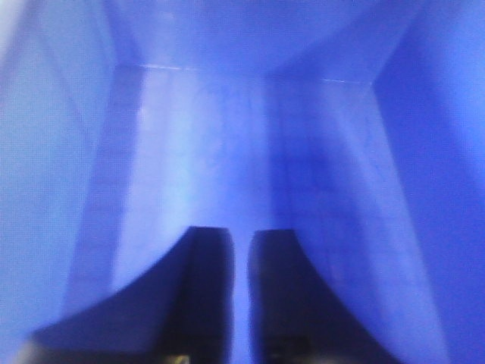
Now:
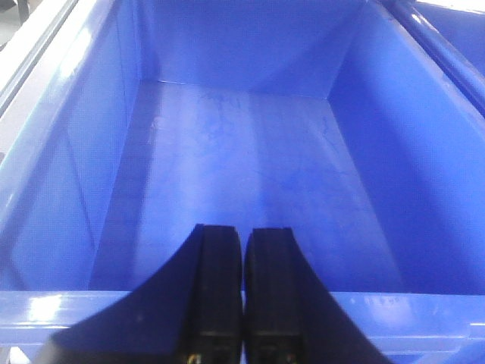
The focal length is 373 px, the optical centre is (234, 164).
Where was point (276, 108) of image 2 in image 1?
[300, 105]
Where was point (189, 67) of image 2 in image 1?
[180, 50]
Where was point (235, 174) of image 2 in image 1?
[240, 225]
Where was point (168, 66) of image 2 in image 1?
[151, 48]
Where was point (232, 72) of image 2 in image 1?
[240, 54]
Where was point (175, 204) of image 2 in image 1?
hidden
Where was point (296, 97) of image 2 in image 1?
[329, 83]
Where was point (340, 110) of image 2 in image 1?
[390, 109]
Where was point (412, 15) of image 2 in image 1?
out of view
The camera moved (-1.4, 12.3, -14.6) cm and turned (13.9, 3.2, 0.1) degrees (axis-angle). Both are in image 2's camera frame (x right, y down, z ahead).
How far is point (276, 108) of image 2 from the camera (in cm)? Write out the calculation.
Match in image 1: (300, 105)
Lens distortion: small
With the camera's turn undone = (300, 105) rotated by (-13.9, -3.2, -0.1) degrees = (278, 196)
Shift in y = 196 - 108 = 88 px
Pixels from centre = 196 - 164 = 32 px
Depth = (focal length * move down - pixels from centre * move ahead) / shift = (373 * 12.3 - 32 * (-14.6)) / 88 = (4587.9 - (-467.2)) / 88 = 5055.1 / 88 = 57.4 cm
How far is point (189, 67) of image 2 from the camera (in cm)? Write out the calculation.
Match in image 1: (180, 50)
Lens distortion: small
With the camera's turn undone = (180, 50) rotated by (-13.9, -3.2, -0.1) degrees = (161, 143)
Shift in y = 143 - 67 = 76 px
Pixels from centre = 143 - 164 = -21 px
Depth = (focal length * move down - pixels from centre * move ahead) / shift = (373 * 12.3 - (-21) * (-14.6)) / 76 = (4587.9 - 306.6) / 76 = 4281.3 / 76 = 56.3 cm
